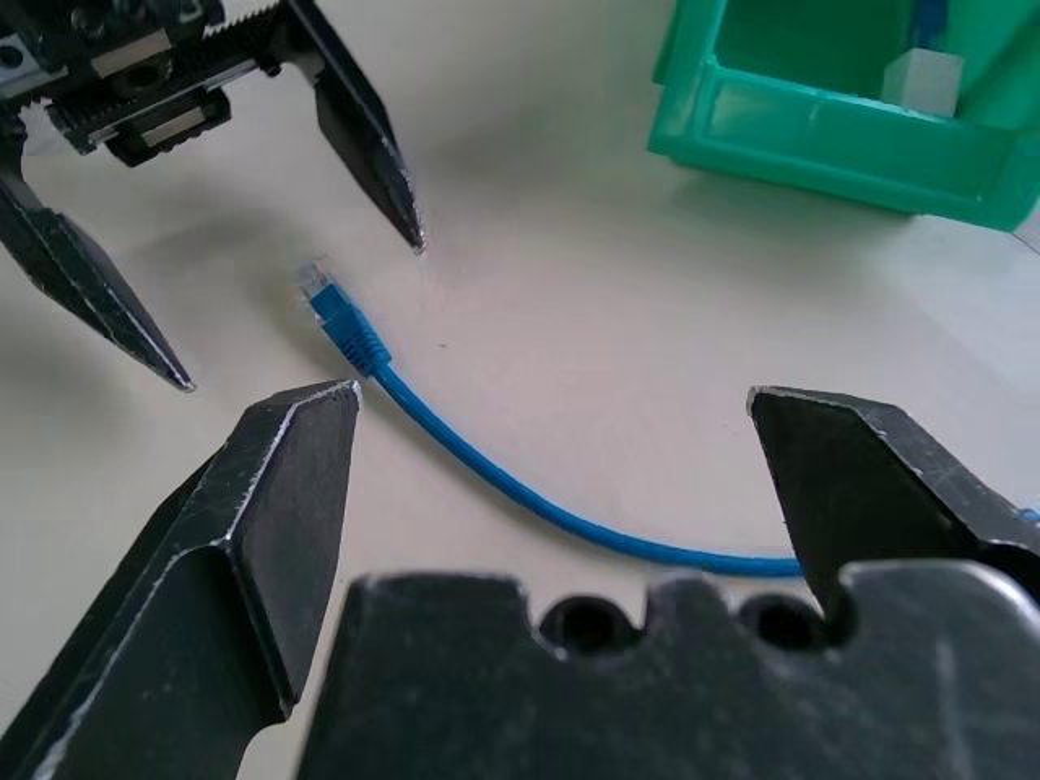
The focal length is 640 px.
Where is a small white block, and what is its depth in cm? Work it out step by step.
Location: (922, 80)
Opposite edges: (884, 73), (960, 87)
Apparent span = √((960 - 884)² + (87 - 73)²) = 77 px
Physical span ≈ 2.7 cm
Distance = focal length × physical span / apparent span = 640 × 2.7 / 77 = 22.4 cm
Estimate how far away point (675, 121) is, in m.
0.197
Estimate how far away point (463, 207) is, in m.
0.218
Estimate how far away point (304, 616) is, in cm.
7.4
